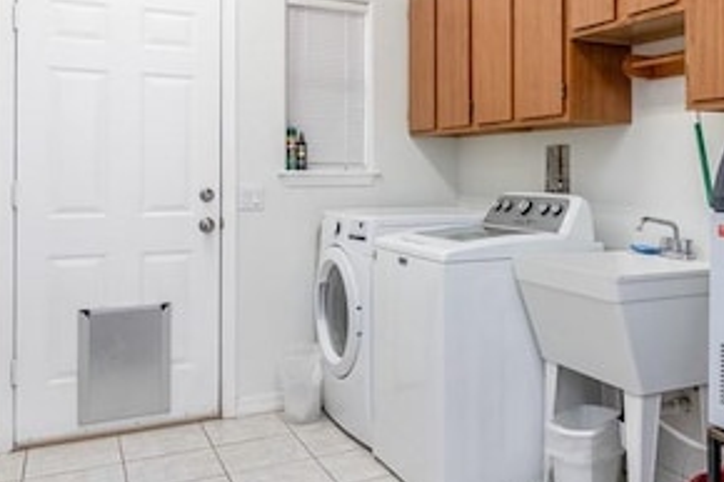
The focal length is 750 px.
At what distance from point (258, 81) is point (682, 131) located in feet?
7.71

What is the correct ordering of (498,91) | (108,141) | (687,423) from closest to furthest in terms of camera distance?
(687,423), (498,91), (108,141)

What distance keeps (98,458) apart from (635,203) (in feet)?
8.63

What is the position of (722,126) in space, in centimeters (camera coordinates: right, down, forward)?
(129, -40, 249)

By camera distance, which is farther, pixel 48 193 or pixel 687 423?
pixel 48 193

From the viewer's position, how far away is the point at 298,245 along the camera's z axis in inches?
170

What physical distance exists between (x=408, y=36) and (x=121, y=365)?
230 cm

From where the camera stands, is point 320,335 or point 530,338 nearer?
point 530,338

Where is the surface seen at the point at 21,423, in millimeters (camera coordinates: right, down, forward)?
(-1501, 804, 4004)

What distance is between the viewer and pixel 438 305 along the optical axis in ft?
9.34

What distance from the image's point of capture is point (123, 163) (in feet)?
13.2

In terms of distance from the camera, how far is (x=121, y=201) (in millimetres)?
4034

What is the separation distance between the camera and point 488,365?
2.89 meters

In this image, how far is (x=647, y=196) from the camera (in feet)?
9.60

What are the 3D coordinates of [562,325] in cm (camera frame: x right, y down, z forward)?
(72, 30, 265)

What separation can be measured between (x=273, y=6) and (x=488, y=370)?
2.40 metres

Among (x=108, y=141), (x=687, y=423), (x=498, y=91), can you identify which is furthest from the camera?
(x=108, y=141)

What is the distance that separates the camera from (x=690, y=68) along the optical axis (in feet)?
7.02

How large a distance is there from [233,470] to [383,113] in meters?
2.04

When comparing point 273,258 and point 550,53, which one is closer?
point 550,53

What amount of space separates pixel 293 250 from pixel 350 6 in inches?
56.8

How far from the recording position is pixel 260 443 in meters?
3.86

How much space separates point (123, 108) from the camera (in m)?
4.00
